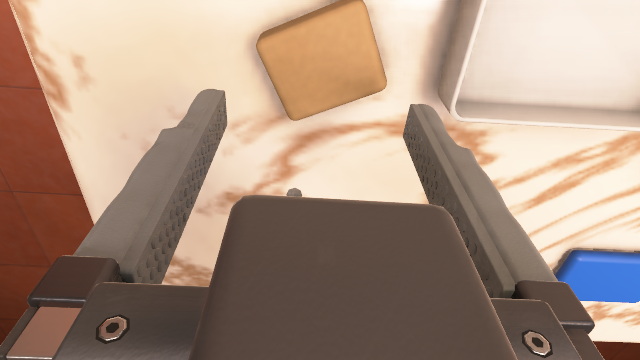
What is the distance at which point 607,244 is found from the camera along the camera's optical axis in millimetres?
307

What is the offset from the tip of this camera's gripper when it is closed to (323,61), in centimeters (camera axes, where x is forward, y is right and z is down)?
(2.6, 0.3, -3.2)

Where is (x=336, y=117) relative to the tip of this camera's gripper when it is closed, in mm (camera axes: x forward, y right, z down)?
(69, 12, -10)

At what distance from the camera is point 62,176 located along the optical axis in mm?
1331

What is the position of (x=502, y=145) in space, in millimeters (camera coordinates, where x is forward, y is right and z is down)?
(249, 124, -23)

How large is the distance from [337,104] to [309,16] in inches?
1.88

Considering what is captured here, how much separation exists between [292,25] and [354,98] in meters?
0.050

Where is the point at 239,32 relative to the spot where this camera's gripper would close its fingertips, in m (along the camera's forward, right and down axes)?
(0.038, -0.044, -0.052)

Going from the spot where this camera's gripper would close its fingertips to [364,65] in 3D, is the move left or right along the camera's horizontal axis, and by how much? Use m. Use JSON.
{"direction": "right", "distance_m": 0.025}

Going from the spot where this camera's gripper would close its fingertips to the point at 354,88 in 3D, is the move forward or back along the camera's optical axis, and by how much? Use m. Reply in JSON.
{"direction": "forward", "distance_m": 0.035}

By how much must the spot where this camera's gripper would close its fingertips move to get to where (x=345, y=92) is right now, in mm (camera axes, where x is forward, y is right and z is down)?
(36, 15, -18)

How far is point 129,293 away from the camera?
0.201 ft

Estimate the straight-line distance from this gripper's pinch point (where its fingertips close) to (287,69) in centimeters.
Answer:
4.3

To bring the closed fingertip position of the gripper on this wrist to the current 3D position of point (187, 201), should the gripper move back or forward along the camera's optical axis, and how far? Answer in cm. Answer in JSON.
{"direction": "back", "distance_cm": 5.3}

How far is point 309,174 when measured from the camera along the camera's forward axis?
261mm

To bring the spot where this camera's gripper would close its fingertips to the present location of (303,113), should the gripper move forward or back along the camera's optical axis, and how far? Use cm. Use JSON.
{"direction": "forward", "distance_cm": 4.3}

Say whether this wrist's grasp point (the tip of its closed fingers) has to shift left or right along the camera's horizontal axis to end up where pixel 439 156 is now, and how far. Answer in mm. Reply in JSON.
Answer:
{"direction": "right", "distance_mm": 43}

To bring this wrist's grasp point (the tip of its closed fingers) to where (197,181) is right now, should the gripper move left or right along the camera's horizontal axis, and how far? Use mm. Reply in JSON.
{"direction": "left", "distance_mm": 40}

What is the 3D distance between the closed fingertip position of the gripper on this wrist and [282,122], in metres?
0.075

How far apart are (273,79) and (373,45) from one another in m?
0.055
